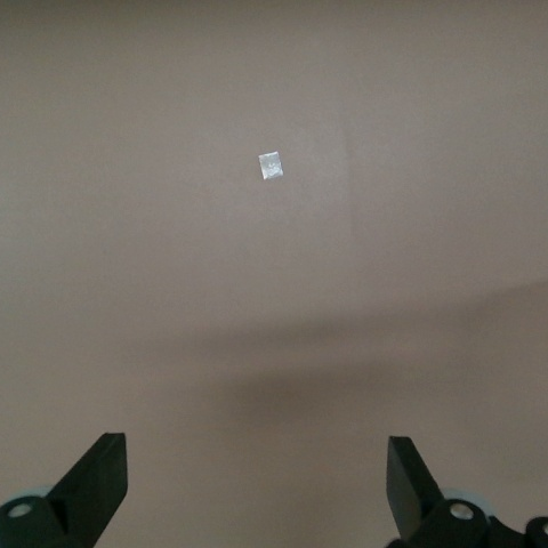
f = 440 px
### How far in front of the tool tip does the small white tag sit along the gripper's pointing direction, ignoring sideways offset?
37.3 centimeters.

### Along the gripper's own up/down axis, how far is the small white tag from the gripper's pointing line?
Up: 16.0 centimeters.

